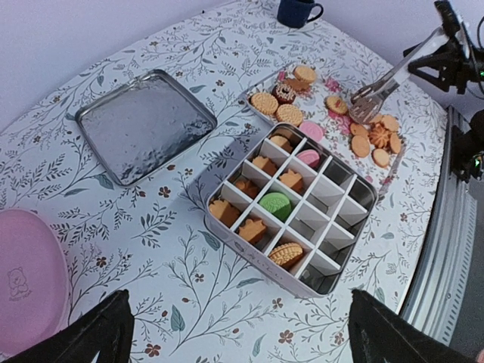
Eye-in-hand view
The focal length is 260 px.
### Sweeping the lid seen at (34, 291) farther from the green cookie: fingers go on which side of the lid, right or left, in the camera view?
Right.

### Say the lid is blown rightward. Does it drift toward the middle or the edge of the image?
The middle.

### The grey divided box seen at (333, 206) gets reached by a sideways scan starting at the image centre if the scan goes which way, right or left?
Right.

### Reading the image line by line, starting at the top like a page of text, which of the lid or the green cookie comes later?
The lid.

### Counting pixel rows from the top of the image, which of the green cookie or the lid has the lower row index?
The green cookie.

